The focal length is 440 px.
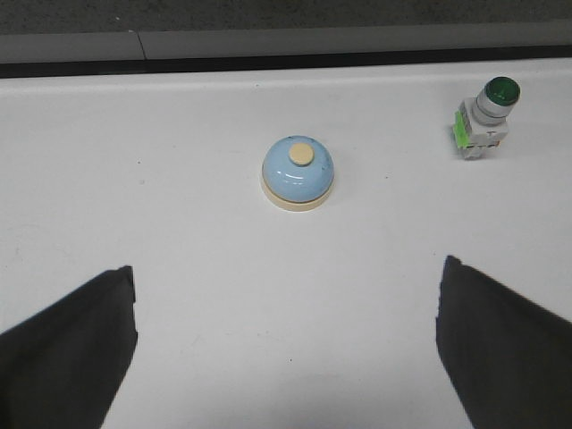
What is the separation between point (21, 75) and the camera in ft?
1.359

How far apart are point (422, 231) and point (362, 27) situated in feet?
0.615

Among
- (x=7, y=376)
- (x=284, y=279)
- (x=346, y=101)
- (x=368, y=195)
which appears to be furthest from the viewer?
(x=346, y=101)

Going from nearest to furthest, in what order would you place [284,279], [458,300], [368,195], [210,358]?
[458,300], [210,358], [284,279], [368,195]

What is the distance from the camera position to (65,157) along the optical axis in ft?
1.249

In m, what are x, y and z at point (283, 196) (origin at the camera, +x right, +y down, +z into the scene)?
(-0.002, 0.001, 0.357)

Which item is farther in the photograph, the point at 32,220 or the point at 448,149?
the point at 448,149

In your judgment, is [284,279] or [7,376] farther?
[284,279]

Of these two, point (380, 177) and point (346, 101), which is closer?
point (380, 177)

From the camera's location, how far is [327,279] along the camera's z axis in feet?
1.141

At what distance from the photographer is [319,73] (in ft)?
1.433

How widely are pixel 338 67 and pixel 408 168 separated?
5.06 inches

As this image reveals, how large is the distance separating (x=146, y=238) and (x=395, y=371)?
21.6 centimetres

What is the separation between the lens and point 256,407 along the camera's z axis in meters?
0.305

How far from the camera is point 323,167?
35.5 centimetres

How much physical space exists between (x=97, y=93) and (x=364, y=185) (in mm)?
260

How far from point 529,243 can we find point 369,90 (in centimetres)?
19.7

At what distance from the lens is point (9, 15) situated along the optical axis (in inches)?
13.52

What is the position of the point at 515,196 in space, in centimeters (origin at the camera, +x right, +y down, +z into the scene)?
(20.0, 0.1, 38.7)

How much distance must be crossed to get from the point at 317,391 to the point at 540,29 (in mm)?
388

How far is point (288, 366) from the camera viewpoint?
0.318m

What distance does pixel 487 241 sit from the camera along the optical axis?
0.367m

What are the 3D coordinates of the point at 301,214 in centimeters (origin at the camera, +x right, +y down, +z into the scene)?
(1.3, 1.6, 37.2)
